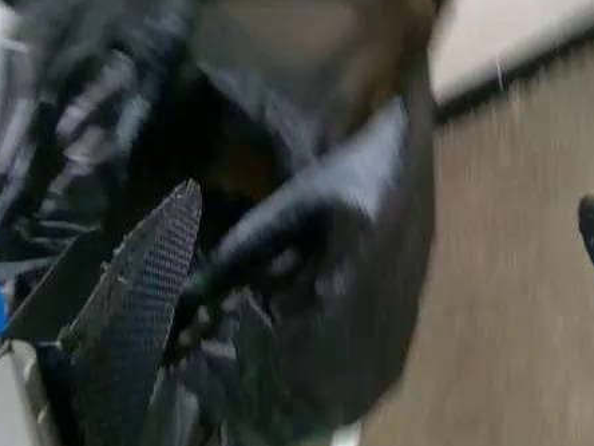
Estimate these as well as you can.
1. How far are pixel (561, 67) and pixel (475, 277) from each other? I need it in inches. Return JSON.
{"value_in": 9.9}
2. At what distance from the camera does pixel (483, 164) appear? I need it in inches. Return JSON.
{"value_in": 23.6}
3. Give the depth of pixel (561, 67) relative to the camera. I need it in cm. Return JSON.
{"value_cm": 56.7}
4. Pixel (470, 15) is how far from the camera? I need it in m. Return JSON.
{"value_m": 0.519}
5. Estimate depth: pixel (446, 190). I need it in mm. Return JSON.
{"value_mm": 623}
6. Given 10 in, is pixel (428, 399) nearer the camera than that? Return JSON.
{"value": false}
